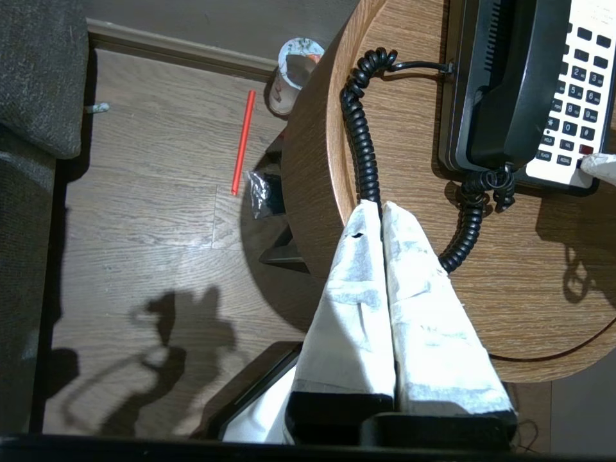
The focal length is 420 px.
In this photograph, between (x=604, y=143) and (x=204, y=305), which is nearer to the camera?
(x=604, y=143)

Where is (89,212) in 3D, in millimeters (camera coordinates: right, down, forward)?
(-414, -36, 827)

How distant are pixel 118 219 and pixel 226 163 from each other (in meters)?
0.24

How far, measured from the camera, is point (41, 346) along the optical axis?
796 mm

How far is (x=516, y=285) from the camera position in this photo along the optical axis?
367 millimetres

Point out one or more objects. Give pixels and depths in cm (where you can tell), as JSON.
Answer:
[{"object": "paper cup", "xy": [294, 71], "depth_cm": 78.5}, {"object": "cord", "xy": [365, 147]}, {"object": "handset", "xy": [522, 84], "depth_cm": 28.5}]

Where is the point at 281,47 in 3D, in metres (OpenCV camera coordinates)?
(-0.049, -0.362, 0.828)

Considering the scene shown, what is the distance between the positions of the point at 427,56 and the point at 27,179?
53.7 centimetres

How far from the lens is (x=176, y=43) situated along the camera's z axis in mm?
841

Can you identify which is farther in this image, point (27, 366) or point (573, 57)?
point (27, 366)

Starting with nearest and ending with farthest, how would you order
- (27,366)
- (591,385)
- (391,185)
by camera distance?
(391,185)
(27,366)
(591,385)

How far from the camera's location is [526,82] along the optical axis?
285mm

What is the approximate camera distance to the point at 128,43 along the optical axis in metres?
0.84

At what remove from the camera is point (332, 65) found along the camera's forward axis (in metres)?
0.32

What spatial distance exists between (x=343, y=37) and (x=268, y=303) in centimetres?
68.0

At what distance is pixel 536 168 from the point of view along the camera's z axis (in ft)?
1.11

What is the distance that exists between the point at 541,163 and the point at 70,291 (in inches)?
32.06

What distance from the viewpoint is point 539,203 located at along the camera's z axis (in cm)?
37.7
